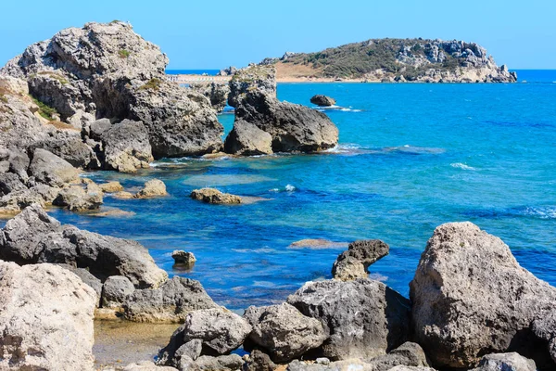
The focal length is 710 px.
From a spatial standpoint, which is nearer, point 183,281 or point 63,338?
point 63,338

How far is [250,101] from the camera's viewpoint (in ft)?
194

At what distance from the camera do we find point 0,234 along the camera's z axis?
817 inches

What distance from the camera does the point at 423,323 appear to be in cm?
1514

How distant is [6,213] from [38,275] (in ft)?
68.6

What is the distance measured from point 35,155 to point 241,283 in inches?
821

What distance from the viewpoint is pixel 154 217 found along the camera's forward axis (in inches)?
1302

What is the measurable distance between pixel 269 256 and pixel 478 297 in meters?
13.0

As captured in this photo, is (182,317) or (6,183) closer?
(182,317)

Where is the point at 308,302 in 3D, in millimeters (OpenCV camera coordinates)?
(657, 2557, 15508)

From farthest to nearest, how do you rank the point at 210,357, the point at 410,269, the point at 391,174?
the point at 391,174
the point at 410,269
the point at 210,357

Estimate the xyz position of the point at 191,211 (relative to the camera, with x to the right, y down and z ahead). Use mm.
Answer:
(-4254, 1297, 34906)

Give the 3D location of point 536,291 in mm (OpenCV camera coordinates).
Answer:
(5372, 2208, 14797)

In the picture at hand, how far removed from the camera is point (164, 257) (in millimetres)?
25688

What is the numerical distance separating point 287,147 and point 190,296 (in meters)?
40.6

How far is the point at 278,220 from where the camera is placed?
1325 inches

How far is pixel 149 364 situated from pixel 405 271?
1362 centimetres

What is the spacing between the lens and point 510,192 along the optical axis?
4325cm

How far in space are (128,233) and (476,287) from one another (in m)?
18.0

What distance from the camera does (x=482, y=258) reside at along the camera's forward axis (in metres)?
15.2

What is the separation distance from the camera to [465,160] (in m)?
57.5

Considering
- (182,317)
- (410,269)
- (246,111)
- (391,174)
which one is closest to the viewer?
(182,317)
